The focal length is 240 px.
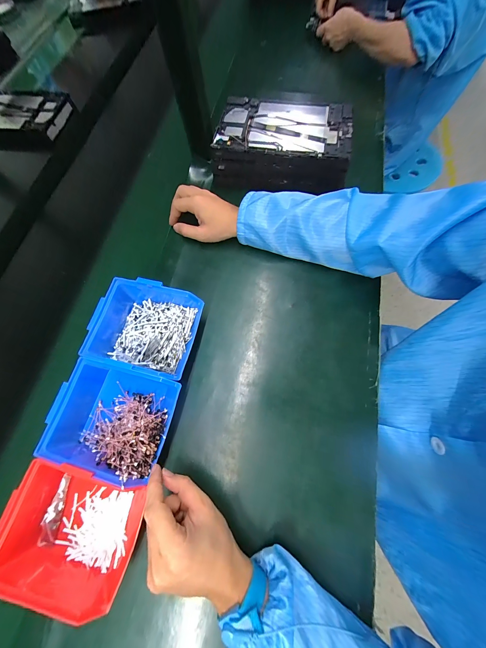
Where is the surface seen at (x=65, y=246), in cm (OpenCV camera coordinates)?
(-66.8, -29.1, 89.0)

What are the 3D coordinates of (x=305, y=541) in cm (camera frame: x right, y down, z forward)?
(7.6, 26.4, 28.8)

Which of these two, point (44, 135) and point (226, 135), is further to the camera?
point (44, 135)

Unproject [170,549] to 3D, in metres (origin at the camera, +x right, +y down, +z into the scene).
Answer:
(-0.066, 0.207, 0.217)

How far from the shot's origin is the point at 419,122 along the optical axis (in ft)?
2.106

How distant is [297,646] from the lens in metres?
0.219

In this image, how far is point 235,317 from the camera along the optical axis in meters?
0.394

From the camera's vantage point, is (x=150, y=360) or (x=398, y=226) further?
(x=150, y=360)

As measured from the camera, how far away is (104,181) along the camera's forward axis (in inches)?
26.93

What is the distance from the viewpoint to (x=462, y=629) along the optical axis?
0.194m

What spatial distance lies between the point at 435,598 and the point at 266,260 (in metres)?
0.443

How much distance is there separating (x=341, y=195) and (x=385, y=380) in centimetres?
29.8

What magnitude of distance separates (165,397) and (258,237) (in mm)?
292

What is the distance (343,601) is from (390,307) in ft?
3.376

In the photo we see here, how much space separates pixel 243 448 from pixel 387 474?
0.701 feet

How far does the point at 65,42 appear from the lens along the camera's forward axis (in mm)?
1213

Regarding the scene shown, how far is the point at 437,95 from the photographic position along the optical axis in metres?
0.582

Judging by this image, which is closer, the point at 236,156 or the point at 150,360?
the point at 150,360

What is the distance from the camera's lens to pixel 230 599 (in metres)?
0.235

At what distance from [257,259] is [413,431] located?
355 mm

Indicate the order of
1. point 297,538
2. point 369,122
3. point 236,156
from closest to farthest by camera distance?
point 297,538, point 236,156, point 369,122

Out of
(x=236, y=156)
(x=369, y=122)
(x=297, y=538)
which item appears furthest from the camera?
(x=369, y=122)

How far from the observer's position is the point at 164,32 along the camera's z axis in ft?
1.119
